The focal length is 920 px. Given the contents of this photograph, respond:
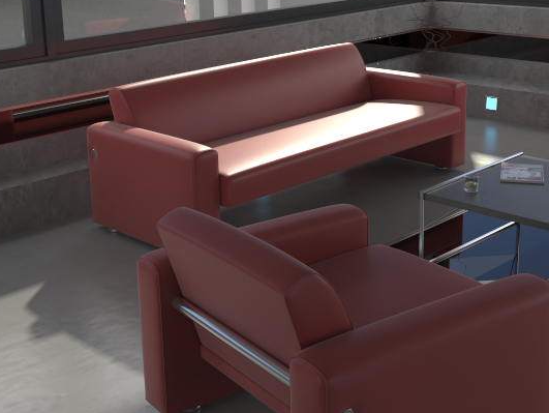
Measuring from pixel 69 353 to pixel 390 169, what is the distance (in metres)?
3.35

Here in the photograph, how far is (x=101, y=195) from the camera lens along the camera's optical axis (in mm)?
5561

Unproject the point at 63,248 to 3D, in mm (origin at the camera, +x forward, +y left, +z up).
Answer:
(5411, 1248, -250)

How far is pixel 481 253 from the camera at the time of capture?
17.2 ft

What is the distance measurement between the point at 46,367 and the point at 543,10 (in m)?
5.75

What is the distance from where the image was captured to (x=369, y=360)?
271 centimetres

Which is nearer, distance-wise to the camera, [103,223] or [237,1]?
[103,223]

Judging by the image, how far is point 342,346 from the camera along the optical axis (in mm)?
2738

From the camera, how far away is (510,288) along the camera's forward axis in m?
3.12

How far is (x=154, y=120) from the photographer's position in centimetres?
558

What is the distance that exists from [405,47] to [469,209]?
13.9 ft

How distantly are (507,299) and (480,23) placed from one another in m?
5.92

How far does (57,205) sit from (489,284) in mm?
3440

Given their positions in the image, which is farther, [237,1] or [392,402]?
[237,1]

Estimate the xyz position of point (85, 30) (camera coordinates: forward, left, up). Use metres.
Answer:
(6.26, 1.32, 1.22)

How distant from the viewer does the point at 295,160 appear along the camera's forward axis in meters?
5.33

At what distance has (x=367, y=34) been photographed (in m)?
8.23

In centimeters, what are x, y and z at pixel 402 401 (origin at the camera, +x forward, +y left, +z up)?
(281, -38, -58)

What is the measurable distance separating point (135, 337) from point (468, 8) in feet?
18.0

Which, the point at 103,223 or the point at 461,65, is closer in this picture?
the point at 103,223

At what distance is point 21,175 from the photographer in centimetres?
583

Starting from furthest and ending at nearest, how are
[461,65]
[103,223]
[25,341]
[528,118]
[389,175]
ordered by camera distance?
[461,65] → [528,118] → [389,175] → [103,223] → [25,341]

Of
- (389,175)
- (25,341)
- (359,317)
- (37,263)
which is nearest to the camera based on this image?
(359,317)
